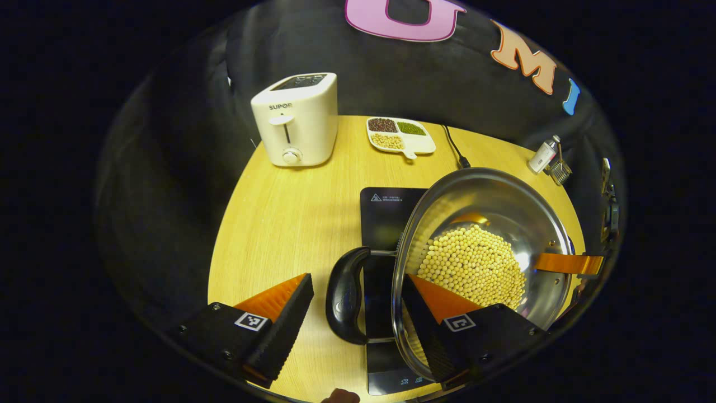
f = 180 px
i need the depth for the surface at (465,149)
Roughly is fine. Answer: about 40cm
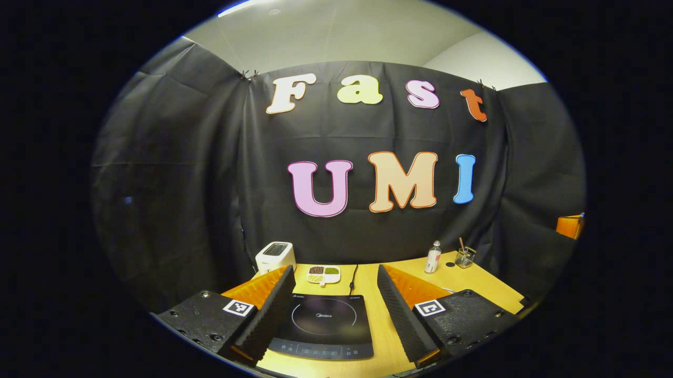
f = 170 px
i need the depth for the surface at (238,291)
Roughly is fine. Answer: about 8cm
